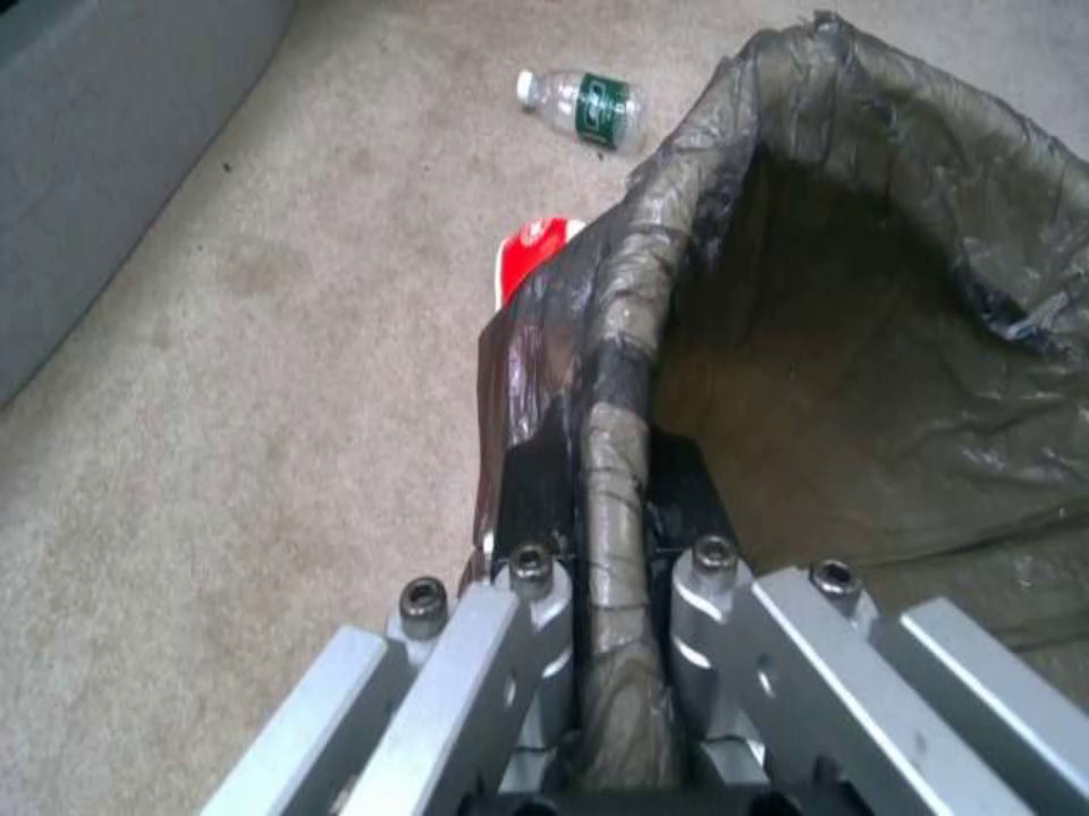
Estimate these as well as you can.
camera to the small bottle distance pls
approx. 71.4cm
From end to end, how long is the small bottle?
approx. 17.6cm
